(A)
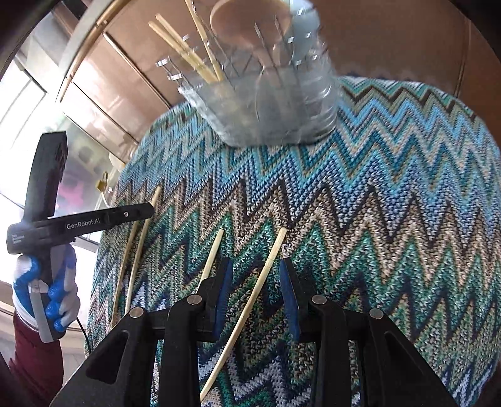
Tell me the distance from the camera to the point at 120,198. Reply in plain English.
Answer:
Close to 25.9 centimeters.
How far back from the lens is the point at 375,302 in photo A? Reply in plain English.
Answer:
Around 11.2 centimeters.
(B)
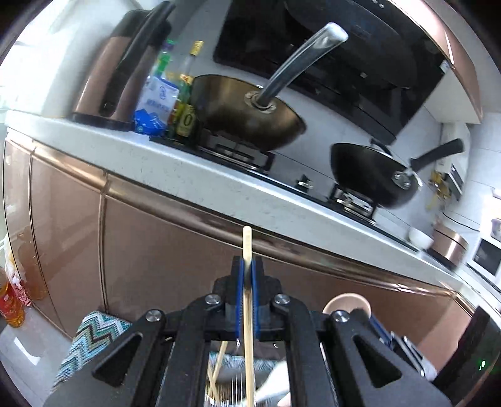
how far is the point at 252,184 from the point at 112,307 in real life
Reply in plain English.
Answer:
About 37.0 centimeters apart.
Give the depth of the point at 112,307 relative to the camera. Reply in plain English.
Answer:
The point at 112,307 sits about 28.5 centimeters away.
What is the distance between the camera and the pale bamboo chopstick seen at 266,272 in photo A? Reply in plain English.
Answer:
Roughly 14.9 centimeters from the viewpoint.
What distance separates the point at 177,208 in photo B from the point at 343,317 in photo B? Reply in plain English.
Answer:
21.0 centimeters or so.
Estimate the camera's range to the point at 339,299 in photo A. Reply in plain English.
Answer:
The point at 339,299 in photo A sits about 12.3 centimeters away.
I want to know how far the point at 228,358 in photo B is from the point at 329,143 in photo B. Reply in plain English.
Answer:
Somewhere around 85.4 centimeters.
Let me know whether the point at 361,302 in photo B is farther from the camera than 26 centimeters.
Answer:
No.
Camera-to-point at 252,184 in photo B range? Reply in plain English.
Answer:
Depth: 21.6 centimeters.
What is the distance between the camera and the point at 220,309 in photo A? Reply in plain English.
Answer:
7.7 centimeters or so.
